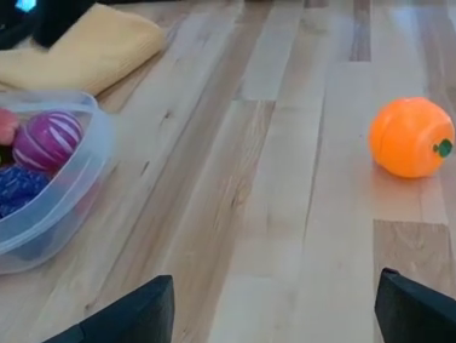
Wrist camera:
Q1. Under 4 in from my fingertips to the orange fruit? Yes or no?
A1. no

